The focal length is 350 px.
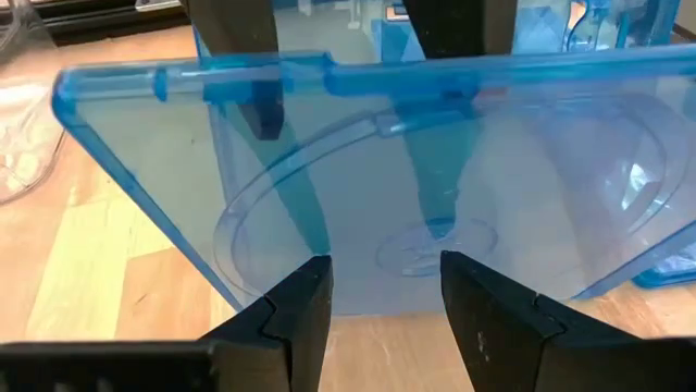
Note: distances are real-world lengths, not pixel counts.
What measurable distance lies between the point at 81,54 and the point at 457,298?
0.426m

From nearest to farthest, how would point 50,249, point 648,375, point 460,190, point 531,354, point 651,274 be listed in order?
1. point 648,375
2. point 531,354
3. point 460,190
4. point 651,274
5. point 50,249

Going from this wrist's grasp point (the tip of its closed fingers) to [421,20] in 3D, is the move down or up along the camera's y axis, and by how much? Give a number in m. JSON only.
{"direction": "up", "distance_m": 0.063}

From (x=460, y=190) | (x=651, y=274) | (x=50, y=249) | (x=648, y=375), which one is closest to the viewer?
(x=648, y=375)

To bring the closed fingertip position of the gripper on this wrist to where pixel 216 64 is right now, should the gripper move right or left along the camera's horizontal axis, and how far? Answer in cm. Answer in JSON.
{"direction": "left", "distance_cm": 3.3}

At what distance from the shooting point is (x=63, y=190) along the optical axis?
237mm

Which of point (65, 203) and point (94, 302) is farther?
point (65, 203)

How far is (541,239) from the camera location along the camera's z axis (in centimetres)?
11.4

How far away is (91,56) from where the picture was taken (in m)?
0.345

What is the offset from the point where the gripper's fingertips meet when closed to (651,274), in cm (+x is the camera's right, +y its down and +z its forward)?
(13.8, 1.8, 6.2)

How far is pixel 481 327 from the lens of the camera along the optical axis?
7.9cm

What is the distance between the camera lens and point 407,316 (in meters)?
0.171

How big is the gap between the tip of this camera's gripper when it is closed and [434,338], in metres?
0.077

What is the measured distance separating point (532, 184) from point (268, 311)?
0.072 metres

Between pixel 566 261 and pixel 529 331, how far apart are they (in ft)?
0.268

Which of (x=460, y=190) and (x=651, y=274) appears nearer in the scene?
(x=460, y=190)

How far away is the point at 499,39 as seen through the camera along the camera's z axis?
0.074 m

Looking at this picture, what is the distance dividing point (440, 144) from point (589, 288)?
0.393 ft

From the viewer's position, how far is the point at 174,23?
14.51 inches

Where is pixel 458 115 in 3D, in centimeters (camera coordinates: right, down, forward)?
(2.2, -1.7, 7.2)

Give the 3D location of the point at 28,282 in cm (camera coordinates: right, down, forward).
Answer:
(-18.1, 4.6, 19.6)

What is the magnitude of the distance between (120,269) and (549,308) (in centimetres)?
21.4

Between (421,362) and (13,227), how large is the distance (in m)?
0.260

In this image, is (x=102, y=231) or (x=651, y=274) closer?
(x=651, y=274)

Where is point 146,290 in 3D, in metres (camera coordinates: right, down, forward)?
(-0.110, 0.049, 0.188)

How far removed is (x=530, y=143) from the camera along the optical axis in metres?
0.079

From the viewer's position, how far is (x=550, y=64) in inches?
2.53
